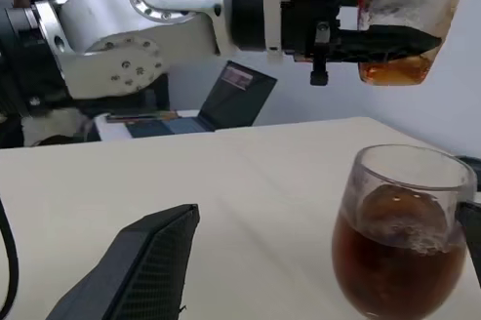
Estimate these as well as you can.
what is distance of the small amber residue to the camera
Give it in mm. Roughly is fine. Use a full sentence.
Answer:
The camera sees the small amber residue at a depth of 275 mm.
Measure the small amber residue for me, longest side. Give it in mm. Roughly is fine. Use a full sentence.
Answer:
Lengthwise, the small amber residue comes in at around 48 mm.
